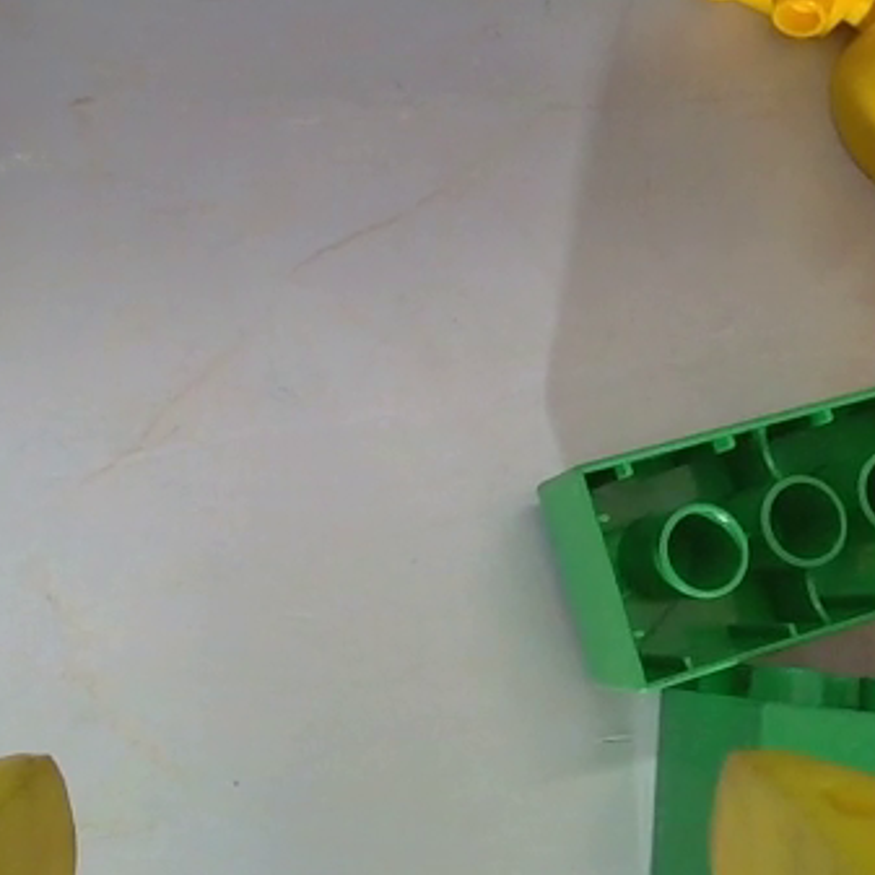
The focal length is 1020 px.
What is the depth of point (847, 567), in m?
0.15
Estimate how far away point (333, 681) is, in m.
0.15
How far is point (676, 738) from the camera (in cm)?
15.0
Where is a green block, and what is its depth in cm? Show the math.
Location: (769, 533)
Endpoints: (750, 423), (817, 633)
Apparent span = √((817 - 750)² + (633 - 423)²) = 220 px
Actual span ≈ 3.1 cm
Depth = focal length × actual span / apparent span = 1020 × 3.1 / 220 = 14.4 cm
